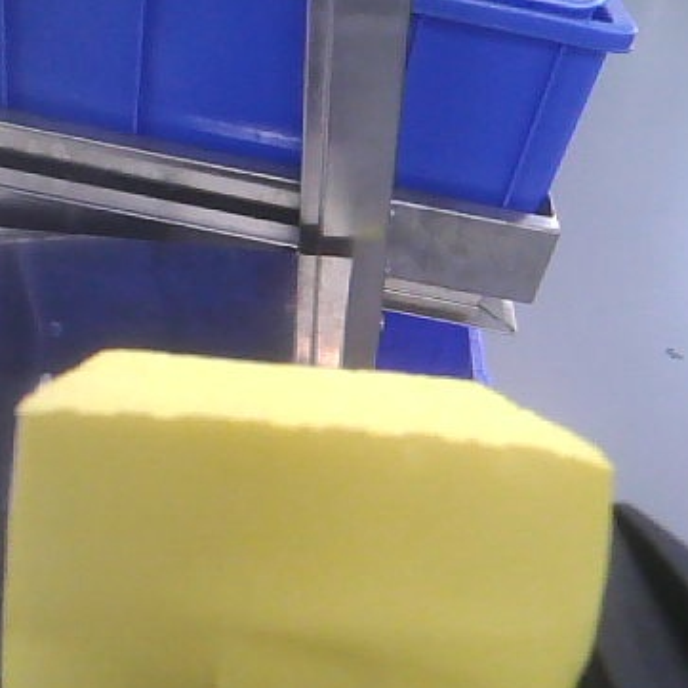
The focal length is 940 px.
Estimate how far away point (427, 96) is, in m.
0.68
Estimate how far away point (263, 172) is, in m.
0.70
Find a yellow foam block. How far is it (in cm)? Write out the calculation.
Position in the image: (298, 586)
Edges: (7, 573), (601, 606)
Apparent span = √((601 - 7)² + (606 - 573)²) = 595 px
Real span ≈ 5.2 cm
Depth = focal length · real span / apparent span = 940 · 5.2 / 595 = 8.2 cm
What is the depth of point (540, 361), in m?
2.05
